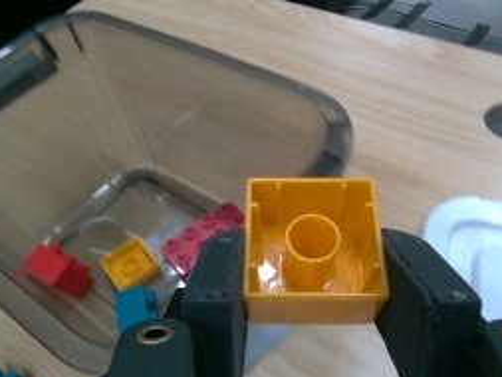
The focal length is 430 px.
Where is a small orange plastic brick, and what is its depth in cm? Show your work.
Location: (129, 262)
Edges: (112, 278), (150, 252)
Size in pixels = sqrt((150 - 112)^2 + (278 - 252)^2) = 46 px
True size ≈ 3.1 cm
Depth = focal length * true size / size in pixels = 430 * 3.1 / 46 = 29.0 cm
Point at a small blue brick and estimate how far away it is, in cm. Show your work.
Location: (135, 302)
Edges: (117, 313), (156, 298)
Size in pixels = sqrt((156 - 117)^2 + (313 - 298)^2) = 42 px
True size ≈ 2.6 cm
Depth = focal length * true size / size in pixels = 430 * 2.6 / 42 = 26.6 cm
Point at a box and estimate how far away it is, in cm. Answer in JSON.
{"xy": [106, 129], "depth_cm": 34.3}
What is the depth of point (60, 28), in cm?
28.4
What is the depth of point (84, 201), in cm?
36.2
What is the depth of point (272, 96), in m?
0.23
